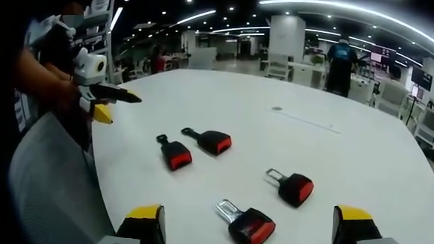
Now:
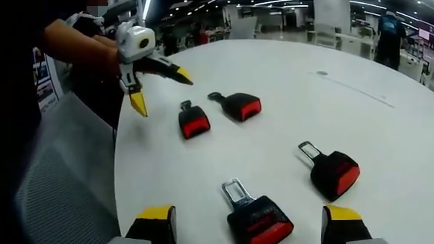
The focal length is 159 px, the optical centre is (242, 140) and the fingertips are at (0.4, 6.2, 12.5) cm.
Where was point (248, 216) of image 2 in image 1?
[244, 222]
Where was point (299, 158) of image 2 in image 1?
[267, 181]
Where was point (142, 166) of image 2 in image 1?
[136, 195]
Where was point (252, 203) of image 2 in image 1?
[243, 214]
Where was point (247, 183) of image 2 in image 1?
[234, 201]
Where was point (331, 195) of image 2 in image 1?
[296, 204]
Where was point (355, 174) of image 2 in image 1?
[310, 187]
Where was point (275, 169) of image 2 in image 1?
[251, 190]
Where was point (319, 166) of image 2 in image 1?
[283, 185]
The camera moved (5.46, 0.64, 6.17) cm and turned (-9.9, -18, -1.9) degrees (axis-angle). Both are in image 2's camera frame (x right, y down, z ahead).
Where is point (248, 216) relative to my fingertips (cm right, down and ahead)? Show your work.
In image 1: (244, 222)
Lens distortion: small
Without the rotation = (244, 222) rotated by (9.9, 18, 1.9) degrees = (292, 194)
Parallax in x = 292 - 248 = 44 px
Pixels from centre = 292 - 242 = 50 px
Depth = (focal length × move right - pixels from centre × move ahead) / parallax = (159 × 5.46 - 50 × 6.17) / 44 = (868.14 - 308.5) / 44 = 559.64 / 44 = 12.7 cm
Right of the camera ≈ 0.5 cm
Down from the camera ≈ 6.7 cm
Offset = (right, down, depth) - fingertips = (0.5, 6.7, 12.7) - (0.4, 6.2, 12.5) = (0.1, 0.5, 0.2) cm
If I closed now, would that point be between the fingertips? yes
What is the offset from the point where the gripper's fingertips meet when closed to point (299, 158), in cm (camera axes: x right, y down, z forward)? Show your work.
In image 1: (267, 181)
Lens distortion: too large to triangulate
Depth by eye ≈ 20.7 cm
Right of the camera ≈ 7.7 cm
Down from the camera ≈ 2.5 cm
Offset = (right, down, depth) - fingertips = (7.7, 2.5, 20.7) - (0.4, 6.2, 12.5) = (7.3, -3.7, 8.2) cm
If I closed now, would that point be between the fingertips? no
